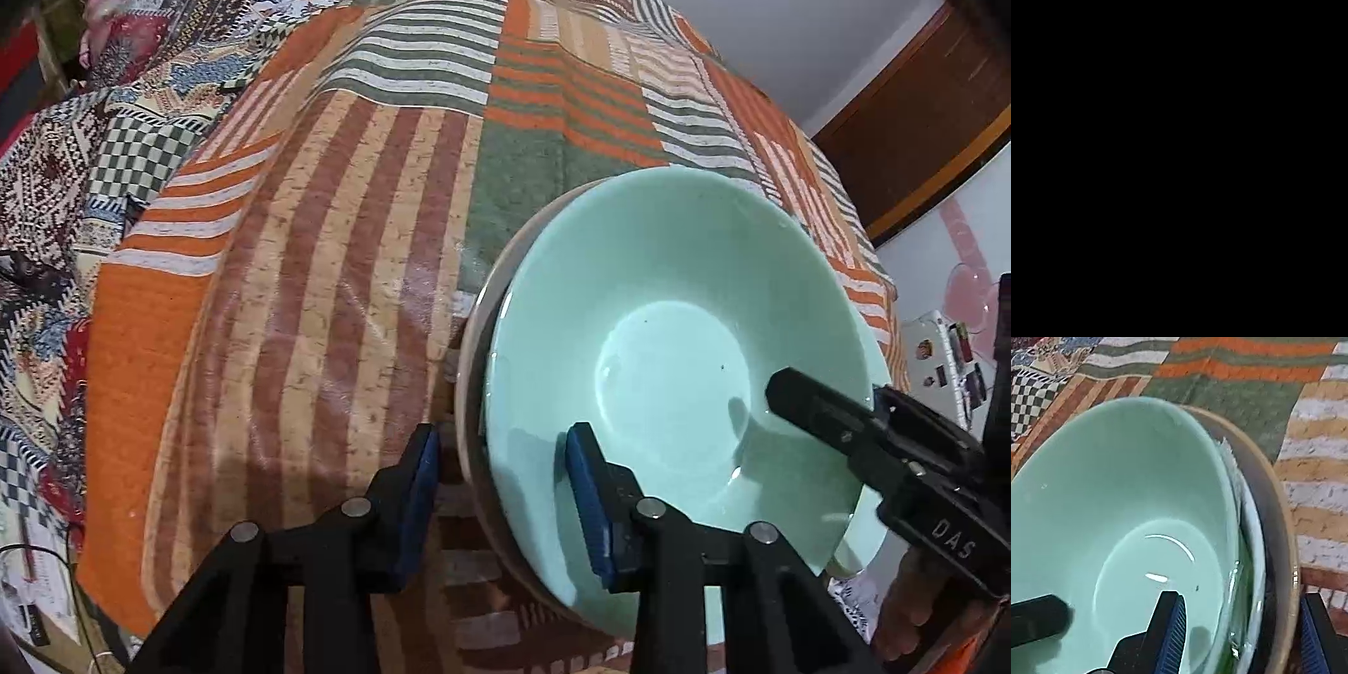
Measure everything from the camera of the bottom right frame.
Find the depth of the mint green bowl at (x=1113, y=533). approx. 18.1 centimetres
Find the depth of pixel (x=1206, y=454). approx. 12.3 centimetres
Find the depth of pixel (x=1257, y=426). approx. 19.9 centimetres
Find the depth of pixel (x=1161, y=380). approx. 25.6 centimetres
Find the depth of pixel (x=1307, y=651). approx. 9.5 centimetres
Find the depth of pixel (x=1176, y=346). approx. 27.0 centimetres
